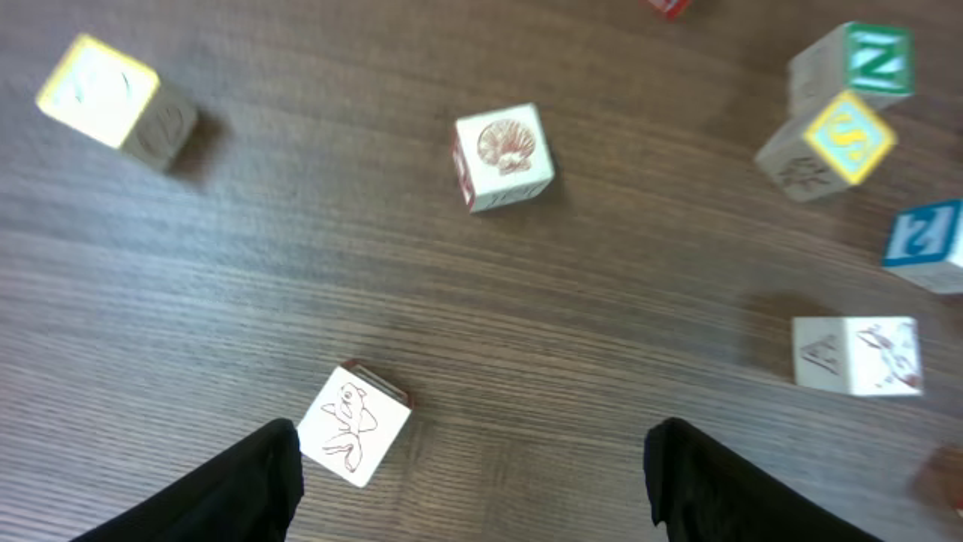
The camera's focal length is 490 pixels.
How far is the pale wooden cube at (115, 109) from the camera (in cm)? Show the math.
Real span: about 3.1 cm
Edge pixels: (100, 140), (141, 61)
Span in pixels = sqrt((141 - 100)^2 + (140 - 61)^2) = 89 px
Depth = focal length * real span / span in pixels = 490 * 3.1 / 89 = 17.1 cm
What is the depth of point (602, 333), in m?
0.209
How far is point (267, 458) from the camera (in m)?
0.082
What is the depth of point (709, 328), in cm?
21.4
